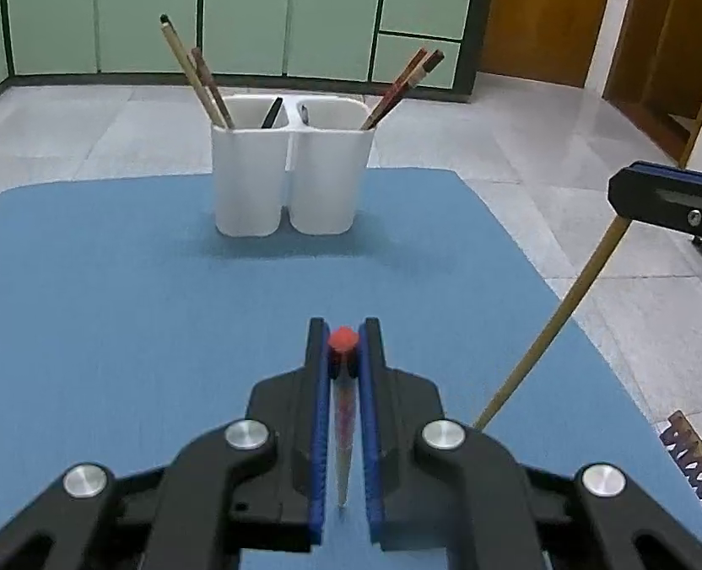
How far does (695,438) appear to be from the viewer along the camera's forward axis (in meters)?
0.67

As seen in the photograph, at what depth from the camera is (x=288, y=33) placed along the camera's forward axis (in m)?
1.95

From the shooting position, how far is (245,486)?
7.0cm

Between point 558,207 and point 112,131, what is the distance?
1.60m

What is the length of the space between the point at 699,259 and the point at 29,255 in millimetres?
1865

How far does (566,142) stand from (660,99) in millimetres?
1242

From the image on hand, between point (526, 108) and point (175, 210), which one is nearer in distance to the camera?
point (175, 210)

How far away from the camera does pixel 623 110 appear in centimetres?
255.9

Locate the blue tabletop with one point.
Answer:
[104,316]

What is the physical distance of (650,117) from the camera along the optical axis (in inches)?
99.60

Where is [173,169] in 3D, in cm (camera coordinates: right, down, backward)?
(-56.1, -35.3, -153.7)

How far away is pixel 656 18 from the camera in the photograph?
7.691 ft

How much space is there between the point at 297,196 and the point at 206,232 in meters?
0.10

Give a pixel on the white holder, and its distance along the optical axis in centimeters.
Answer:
[303, 173], 48.0 centimeters

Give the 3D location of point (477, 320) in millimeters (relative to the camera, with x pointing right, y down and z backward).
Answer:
(114, 34, -463)

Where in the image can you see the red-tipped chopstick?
[342,417]

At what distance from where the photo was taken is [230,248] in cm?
49.3

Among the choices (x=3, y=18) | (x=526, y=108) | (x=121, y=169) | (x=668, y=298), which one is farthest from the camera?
(x=526, y=108)

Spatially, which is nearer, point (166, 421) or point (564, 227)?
point (166, 421)

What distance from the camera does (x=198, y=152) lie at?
163.4 cm
